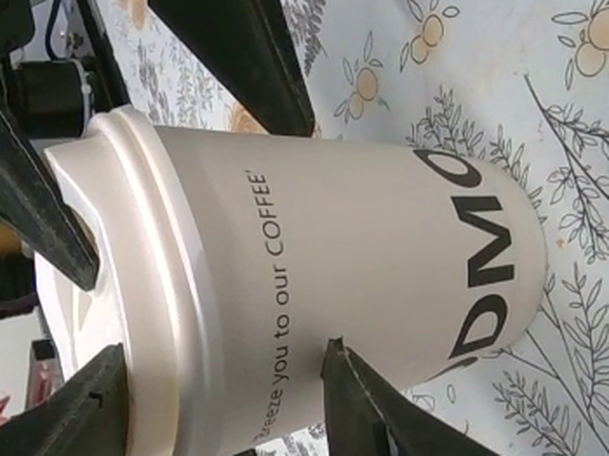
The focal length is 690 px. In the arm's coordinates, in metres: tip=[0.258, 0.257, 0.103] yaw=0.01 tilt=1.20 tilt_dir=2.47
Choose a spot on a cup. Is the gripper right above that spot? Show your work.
Cup: at (251, 248)
Going straight down, the gripper lands at: (491, 312)
Gap right in the image ≈ 0.008 m (measured in the arm's xy plane; from this camera angle, the point appears left of the landing spot)
Gap up in the image ≈ 0.026 m
Image right, in the arm's axes = (cos(yaw), sin(yaw)) = (cos(0.01), sin(0.01)) = (1.000, 0.010)
Image up, in the arm's axes = (-sin(yaw), cos(yaw)) = (-0.010, 1.000)
Move = gap right × image right + gap up × image up = 0.008 × (1.000, 0.010) + 0.026 × (-0.010, 1.000) = (0.008, 0.026) m
Goal = tip + move = (0.258, 0.257) + (0.008, 0.026) = (0.266, 0.283) m
Length of the move = √(0.008² + 0.026²) = 0.027 m
Lined up (within 0.02 m)? 0.027 ≥ 0.02, so no
